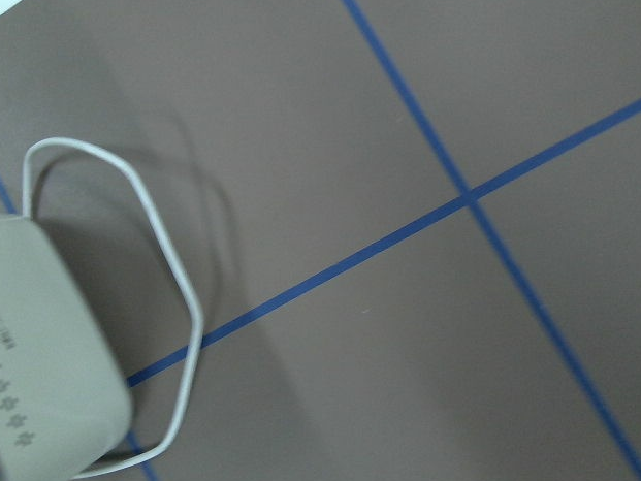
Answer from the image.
Looking through the camera, point <447, 271> is about 42.1 centimeters away.
Looking through the camera, point <219, 335> is about 46.0 centimeters away.
Looking through the camera, point <538, 60> is about 40.6 centimeters away.
